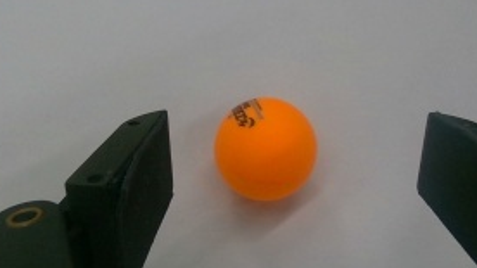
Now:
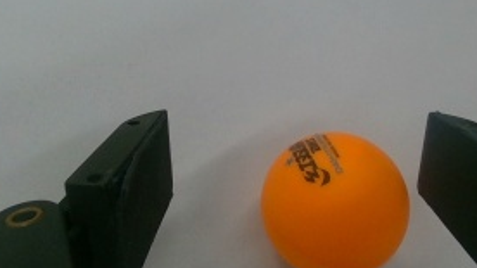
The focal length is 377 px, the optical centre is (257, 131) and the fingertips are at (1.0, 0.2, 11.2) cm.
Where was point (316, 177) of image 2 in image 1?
[245, 122]
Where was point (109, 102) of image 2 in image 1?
[104, 111]
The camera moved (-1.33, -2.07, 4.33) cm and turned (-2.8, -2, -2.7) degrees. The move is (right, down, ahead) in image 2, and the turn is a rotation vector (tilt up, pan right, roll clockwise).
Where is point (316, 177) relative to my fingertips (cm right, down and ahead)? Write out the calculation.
Match in image 1: (245, 122)
Lens distortion: small
Corrected for the turn = (245, 122) rotated by (2.8, 2, 2.7) degrees = (259, 103)
Shift in y = 103 − 177 = -74 px
Pixels from centre = 103 − 131 = -28 px
Depth = (focal length × move down − pixels from centre × move ahead) ÷ shift = (377 × (-2.07) − (-28) × 4.33) ÷ (-74) = (-780.39 − (-121.24)) ÷ (-74) = -659.15 ÷ (-74) = 8.9 cm
Right of the camera = (x − centre x) × depth ÷ focal length = (316 − 257) × 8.9 ÷ 377 = 1.4 cm
Down from the camera = (y − centre y) × depth ÷ focal length = (177 − 131) × 8.9 ÷ 377 = 1.1 cm
Offset = (right, down, depth) − fingertips = (1.4, 1.1, 8.9) − (1.0, 0.2, 11.2) = (0.4, 0.9, -2.3) cm
Between the fingers? yes
